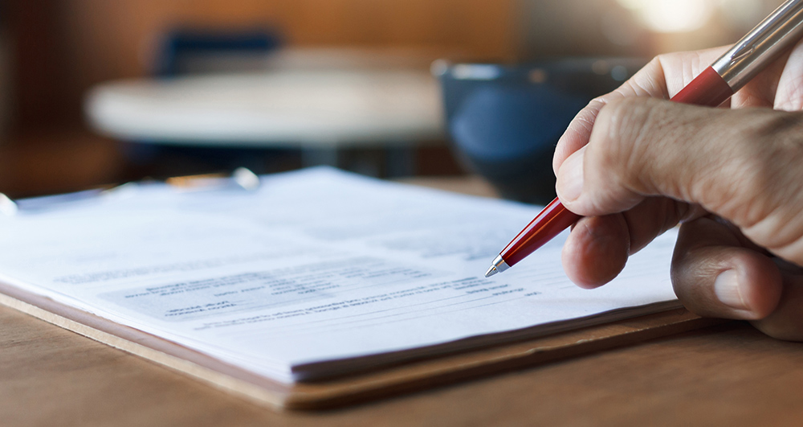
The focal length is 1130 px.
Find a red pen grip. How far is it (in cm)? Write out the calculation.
Pixel: (564, 216)
Edges: (504, 260), (721, 76)
Size in pixels = √((721 - 504)² + (260 - 76)²) = 285 px
Real size ≈ 5.8 cm
Depth = focal length × real size / size in pixels = 1130 × 5.8 / 285 = 23.0 cm
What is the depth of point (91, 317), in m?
0.227
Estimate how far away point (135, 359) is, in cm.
21.0
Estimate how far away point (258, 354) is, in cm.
19.9
